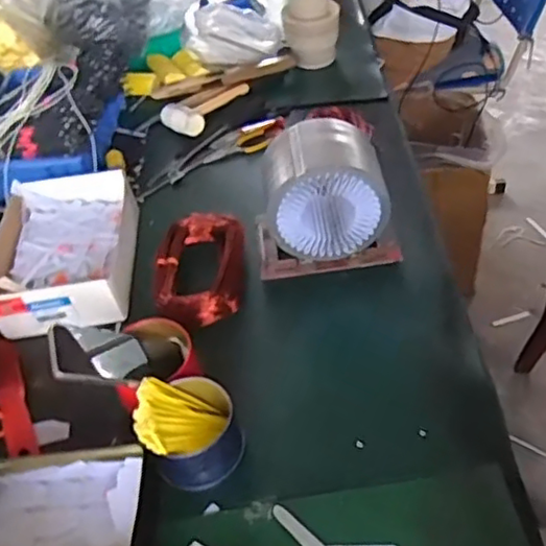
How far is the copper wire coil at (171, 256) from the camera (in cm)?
93.0
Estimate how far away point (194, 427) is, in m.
0.668
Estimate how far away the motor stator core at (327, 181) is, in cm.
84.6
